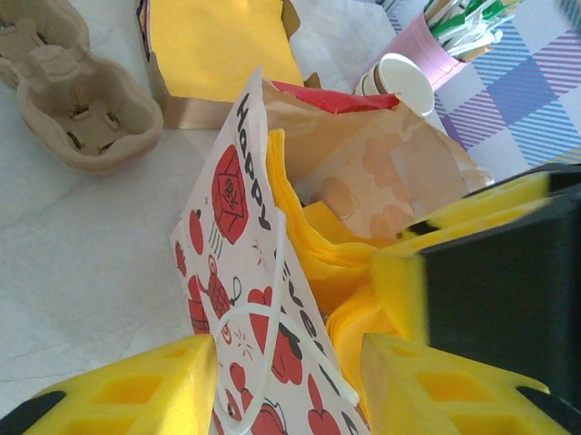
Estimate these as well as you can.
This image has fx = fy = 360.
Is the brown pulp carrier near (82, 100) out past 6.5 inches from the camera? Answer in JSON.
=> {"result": true}
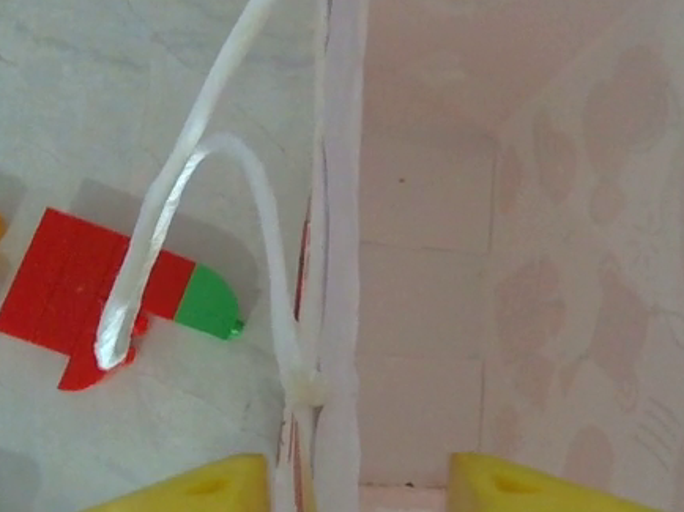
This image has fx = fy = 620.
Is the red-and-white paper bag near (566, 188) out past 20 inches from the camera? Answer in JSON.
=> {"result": false}
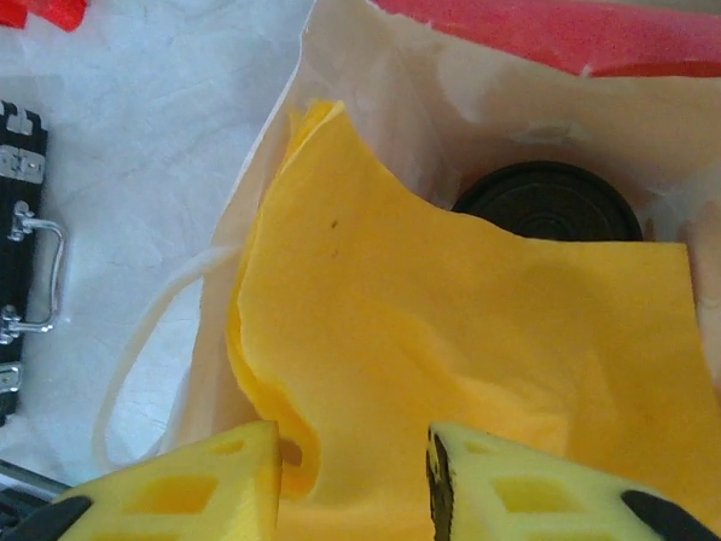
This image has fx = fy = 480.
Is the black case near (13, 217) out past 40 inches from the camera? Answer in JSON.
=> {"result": false}
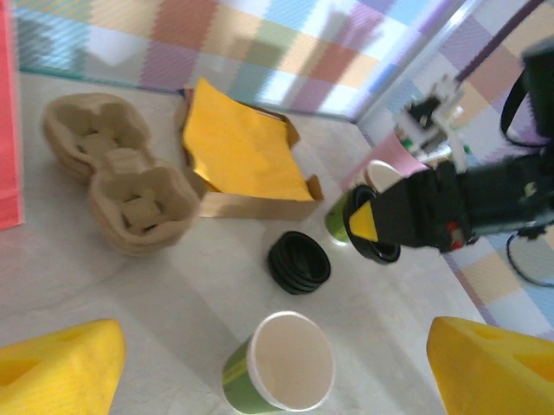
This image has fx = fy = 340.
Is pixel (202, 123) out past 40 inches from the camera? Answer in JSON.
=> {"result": false}
